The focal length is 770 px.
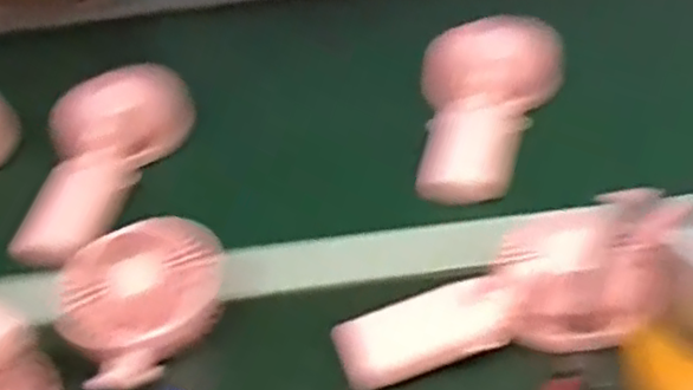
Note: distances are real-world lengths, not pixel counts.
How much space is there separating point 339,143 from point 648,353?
0.36 m

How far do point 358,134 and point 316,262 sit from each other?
0.763ft

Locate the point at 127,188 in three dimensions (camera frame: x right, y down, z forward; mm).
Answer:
(-169, -5, 595)

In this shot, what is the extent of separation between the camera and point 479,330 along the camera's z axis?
1.477 feet

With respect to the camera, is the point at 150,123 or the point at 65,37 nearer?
the point at 150,123

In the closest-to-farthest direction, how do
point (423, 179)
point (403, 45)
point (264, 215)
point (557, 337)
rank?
point (557, 337) < point (423, 179) < point (264, 215) < point (403, 45)

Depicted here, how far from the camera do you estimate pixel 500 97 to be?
0.60m

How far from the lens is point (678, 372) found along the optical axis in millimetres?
426

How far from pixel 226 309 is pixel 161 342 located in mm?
44

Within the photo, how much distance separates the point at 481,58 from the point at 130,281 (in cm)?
31.8

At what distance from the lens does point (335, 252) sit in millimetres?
531

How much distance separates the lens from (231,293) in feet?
1.59

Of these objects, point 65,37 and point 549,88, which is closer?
point 549,88

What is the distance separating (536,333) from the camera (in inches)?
17.59

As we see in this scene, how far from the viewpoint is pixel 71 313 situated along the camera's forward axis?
0.46 meters

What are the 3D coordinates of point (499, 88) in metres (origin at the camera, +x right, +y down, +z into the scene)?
(0.120, -0.084, 0.601)

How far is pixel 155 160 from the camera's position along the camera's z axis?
62.4 cm

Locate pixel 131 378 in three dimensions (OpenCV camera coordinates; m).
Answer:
(-0.127, 0.108, 0.455)

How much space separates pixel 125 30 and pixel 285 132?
0.910 ft

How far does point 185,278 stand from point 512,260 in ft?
0.67

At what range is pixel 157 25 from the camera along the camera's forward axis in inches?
33.06

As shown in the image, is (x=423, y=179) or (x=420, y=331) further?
(x=423, y=179)

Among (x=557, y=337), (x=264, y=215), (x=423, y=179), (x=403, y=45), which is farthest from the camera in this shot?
(x=403, y=45)
